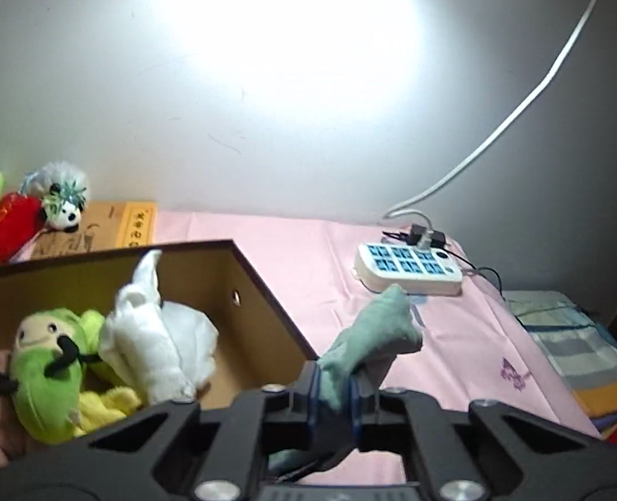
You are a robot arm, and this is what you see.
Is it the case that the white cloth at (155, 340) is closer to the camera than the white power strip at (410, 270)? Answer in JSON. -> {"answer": true}
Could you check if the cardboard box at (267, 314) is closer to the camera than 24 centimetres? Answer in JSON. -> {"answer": false}
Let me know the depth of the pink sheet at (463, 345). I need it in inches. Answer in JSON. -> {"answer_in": 21.5}
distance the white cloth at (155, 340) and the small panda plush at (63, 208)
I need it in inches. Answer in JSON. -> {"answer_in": 13.8}
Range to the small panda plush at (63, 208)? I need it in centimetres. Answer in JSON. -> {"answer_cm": 54.6}
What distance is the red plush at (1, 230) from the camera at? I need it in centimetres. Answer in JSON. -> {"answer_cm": 46.9}
